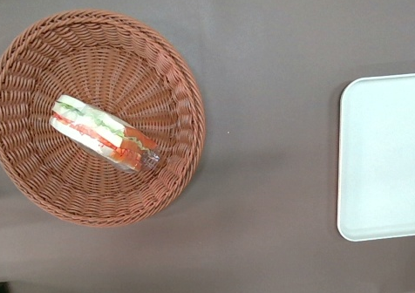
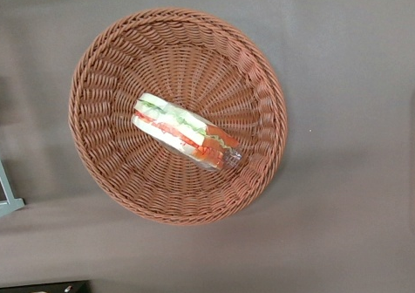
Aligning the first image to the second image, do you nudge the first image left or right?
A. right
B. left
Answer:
A. right
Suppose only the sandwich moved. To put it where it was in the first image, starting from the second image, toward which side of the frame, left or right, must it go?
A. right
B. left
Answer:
B. left
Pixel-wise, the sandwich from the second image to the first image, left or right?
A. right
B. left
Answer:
B. left
